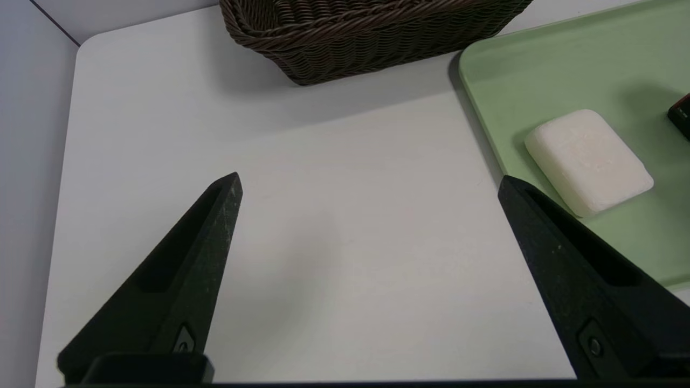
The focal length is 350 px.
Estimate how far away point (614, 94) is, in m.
0.330
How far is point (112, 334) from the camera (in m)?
0.064
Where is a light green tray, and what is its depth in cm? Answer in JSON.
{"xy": [602, 62], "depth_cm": 34.6}
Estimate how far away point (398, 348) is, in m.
0.266
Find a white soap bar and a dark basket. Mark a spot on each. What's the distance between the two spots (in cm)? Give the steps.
White soap bar: pixel (593, 168), depth ≈ 27.5 cm
Dark basket: pixel (331, 39), depth ≈ 28.2 cm
Gap across the image ≈ 23.4 cm
Depth gap = 28.2 − 27.5 = 0.7 cm
Total distance = √(gap across the image² + depth gap²) = √(23.4² + 0.7²) = 23.4 cm
